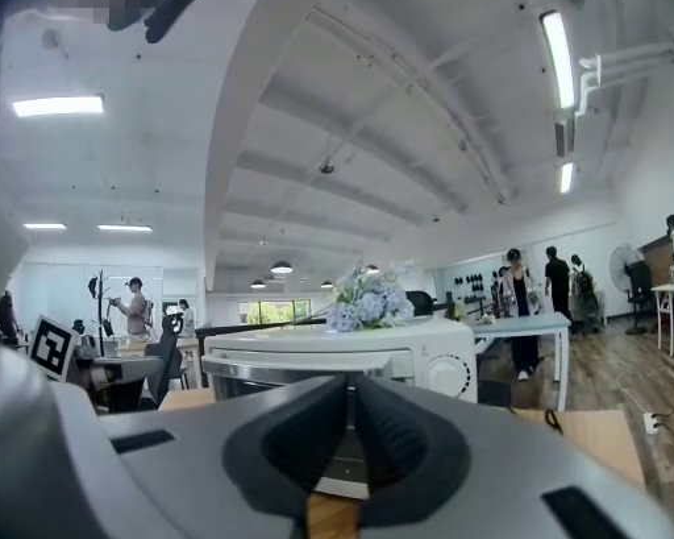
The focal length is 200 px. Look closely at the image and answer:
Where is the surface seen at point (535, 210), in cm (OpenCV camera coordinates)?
(509.6, -162.6, 361.2)

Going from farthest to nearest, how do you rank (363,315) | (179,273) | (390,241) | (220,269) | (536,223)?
(390,241) > (220,269) > (179,273) > (536,223) > (363,315)

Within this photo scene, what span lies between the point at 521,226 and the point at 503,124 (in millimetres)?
3176

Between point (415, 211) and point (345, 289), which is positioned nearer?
point (345, 289)

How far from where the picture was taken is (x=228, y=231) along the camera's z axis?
17.249ft

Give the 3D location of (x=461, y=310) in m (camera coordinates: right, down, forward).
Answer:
(1.859, 0.608, 2.589)

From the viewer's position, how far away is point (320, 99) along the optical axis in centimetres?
216.6

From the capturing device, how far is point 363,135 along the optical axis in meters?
2.821

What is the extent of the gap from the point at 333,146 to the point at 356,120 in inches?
26.22

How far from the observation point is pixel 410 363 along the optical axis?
0.648 feet

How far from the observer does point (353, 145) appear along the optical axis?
2.896m

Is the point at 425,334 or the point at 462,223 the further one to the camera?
the point at 462,223

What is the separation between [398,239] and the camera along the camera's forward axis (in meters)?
6.586

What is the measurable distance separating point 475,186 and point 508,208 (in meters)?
1.365

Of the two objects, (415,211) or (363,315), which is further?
(415,211)

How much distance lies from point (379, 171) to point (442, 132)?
1.513 m

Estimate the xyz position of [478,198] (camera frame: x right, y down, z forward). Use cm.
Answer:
(388.1, -203.0, 454.7)

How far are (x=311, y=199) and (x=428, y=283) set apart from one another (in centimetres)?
443.7

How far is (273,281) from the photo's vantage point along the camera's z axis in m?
6.158

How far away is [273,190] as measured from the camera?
4.163m

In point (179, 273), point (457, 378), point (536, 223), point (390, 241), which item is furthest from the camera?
point (390, 241)

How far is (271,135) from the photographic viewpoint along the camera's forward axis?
2.758 meters

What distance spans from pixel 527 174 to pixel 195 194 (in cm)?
720.3
